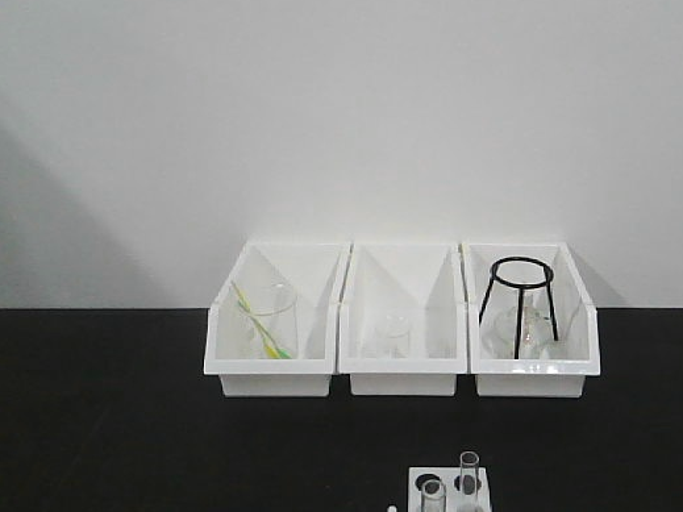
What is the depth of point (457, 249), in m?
0.944
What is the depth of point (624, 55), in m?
0.854
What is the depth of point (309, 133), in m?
0.888
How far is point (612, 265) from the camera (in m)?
0.970
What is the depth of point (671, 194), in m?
0.935
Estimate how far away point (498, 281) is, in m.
0.959
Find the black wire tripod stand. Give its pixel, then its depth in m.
(496, 279), 0.955 m
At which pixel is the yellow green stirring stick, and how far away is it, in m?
(270, 342), 0.863 m
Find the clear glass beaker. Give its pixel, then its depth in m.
(275, 324), 0.935 m
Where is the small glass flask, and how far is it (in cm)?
(392, 341), 89.7 cm
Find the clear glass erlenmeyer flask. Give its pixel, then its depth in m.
(523, 331), 0.872 m
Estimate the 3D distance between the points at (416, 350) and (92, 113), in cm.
54.8
